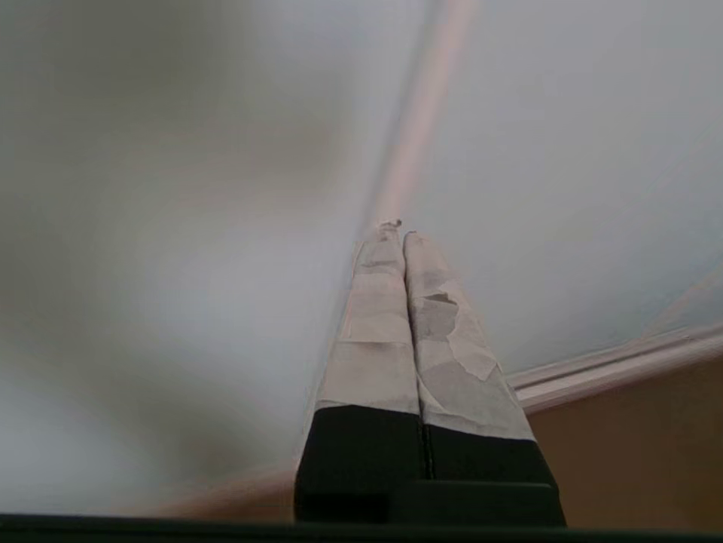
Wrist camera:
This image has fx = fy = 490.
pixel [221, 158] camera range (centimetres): 31.4
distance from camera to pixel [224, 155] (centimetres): 31.2
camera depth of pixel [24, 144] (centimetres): 26.6
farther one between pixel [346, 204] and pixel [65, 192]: pixel [346, 204]
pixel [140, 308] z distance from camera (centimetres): 39.4
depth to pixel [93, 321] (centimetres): 38.8
